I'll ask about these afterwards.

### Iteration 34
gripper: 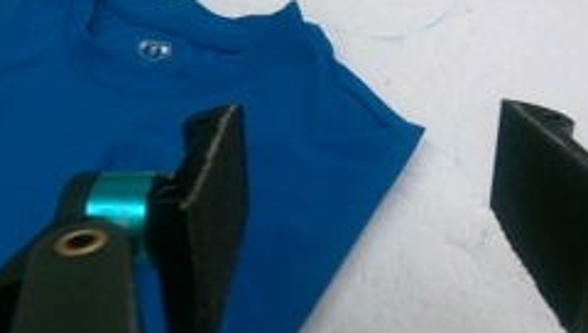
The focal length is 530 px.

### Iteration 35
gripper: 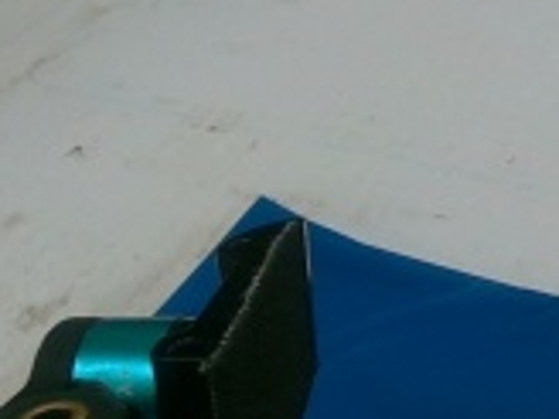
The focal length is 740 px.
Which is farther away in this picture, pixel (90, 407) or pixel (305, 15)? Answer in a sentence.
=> The more distant is pixel (305, 15).
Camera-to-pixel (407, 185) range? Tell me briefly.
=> 29.6 cm, roughly.
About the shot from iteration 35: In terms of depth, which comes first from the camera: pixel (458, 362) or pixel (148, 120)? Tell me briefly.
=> Pixel (458, 362), it seems.
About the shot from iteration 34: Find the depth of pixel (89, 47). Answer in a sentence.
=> It's about 25.7 cm away.
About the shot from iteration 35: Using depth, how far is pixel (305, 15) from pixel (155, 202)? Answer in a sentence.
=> They're about 16.1 cm apart.
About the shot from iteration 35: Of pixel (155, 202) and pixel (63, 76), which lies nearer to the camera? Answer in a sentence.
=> Pixel (155, 202) is the nearer one.
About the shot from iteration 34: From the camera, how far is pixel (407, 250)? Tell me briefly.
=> Maybe 17.6 cm.
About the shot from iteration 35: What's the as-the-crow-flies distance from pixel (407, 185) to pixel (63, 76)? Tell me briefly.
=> Straight line: 26.4 cm.
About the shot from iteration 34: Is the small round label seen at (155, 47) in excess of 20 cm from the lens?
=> yes
